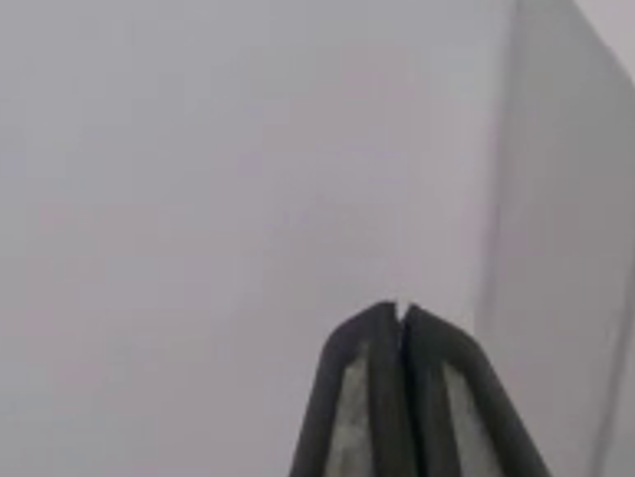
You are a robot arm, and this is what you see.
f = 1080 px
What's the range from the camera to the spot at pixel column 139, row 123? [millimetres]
709 millimetres from the camera.
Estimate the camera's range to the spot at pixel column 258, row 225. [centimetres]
It's about 75.0 centimetres away.
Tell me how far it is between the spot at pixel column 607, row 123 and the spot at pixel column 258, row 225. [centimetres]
Just about 30.4 centimetres.
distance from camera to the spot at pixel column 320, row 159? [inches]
The spot at pixel column 320, row 159 sits about 28.7 inches away.
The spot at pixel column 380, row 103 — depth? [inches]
Maybe 28.1 inches.
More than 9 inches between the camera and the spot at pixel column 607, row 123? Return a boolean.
True
